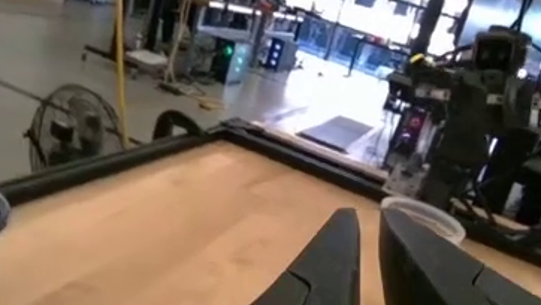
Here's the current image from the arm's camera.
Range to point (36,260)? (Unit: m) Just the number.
0.42

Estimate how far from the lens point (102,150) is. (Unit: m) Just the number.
1.96

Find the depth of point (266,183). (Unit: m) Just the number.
0.72

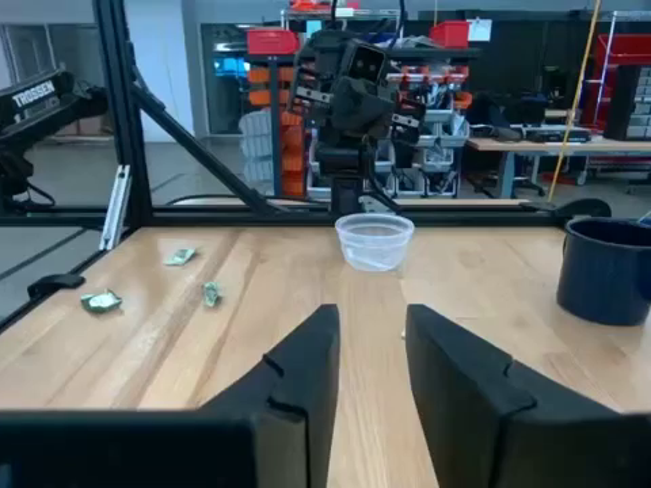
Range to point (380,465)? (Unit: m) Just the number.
0.28

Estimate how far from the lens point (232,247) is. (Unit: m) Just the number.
0.66

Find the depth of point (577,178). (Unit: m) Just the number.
3.92

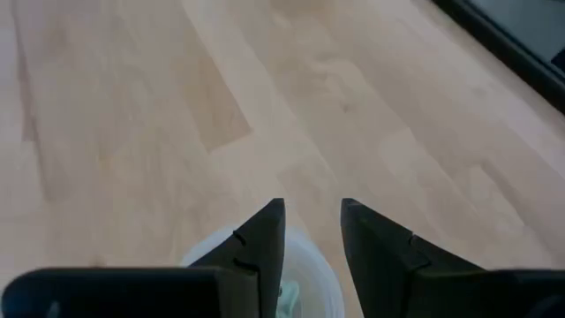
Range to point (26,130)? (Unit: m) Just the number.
0.27

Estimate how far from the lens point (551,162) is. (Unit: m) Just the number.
0.27

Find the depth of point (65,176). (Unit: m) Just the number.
0.25

